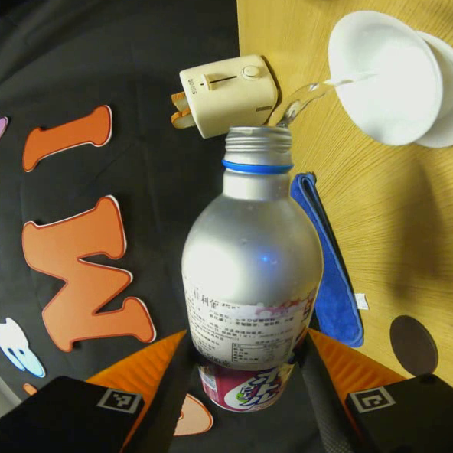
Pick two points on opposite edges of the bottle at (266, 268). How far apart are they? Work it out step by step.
Real size ≈ 5.3 cm
Opposite edges: (182, 268), (322, 268)
Apparent size = 322 - 182 = 140 px
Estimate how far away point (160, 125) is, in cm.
48.7
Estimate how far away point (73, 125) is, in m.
0.444
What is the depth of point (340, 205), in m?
0.303
